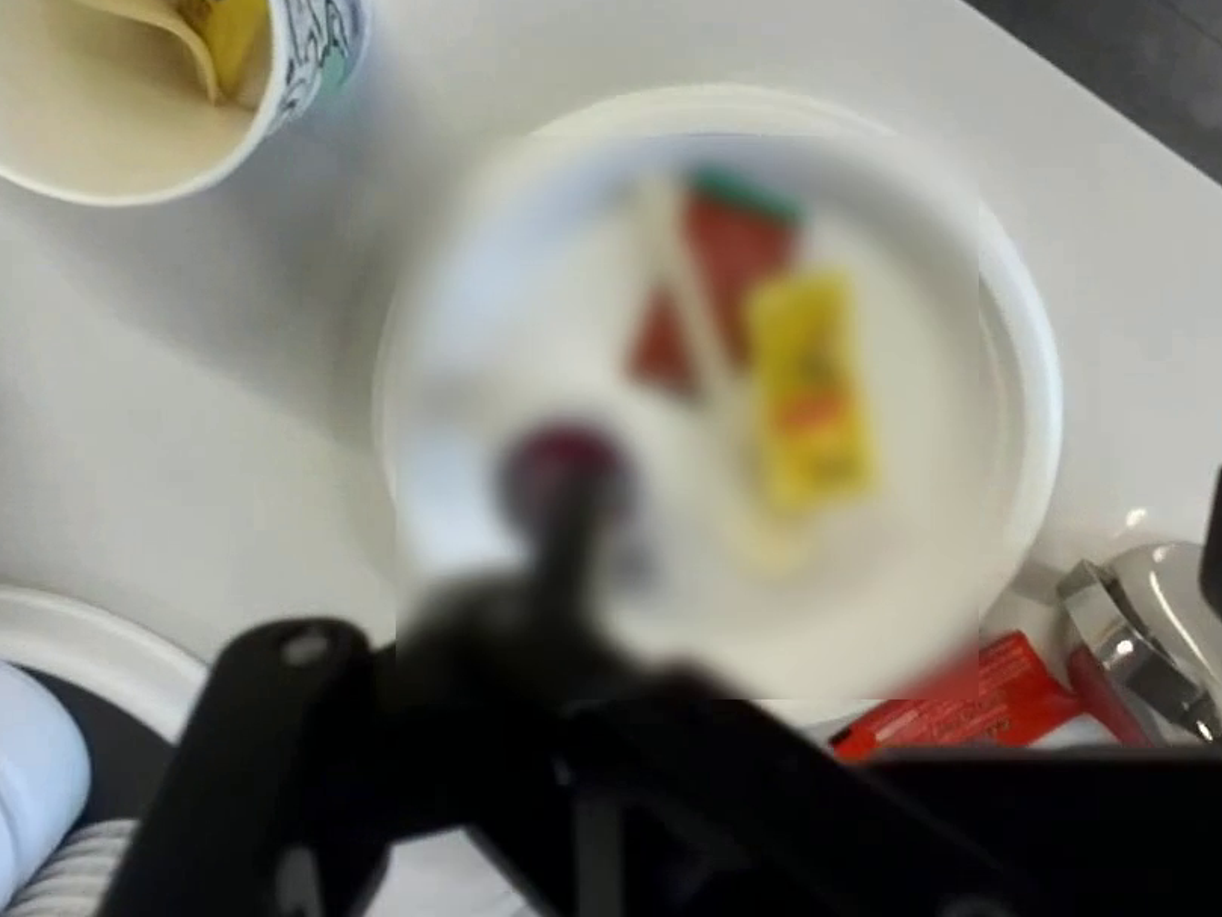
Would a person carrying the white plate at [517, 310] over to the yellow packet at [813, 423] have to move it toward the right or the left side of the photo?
right
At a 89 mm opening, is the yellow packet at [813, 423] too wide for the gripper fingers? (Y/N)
N.
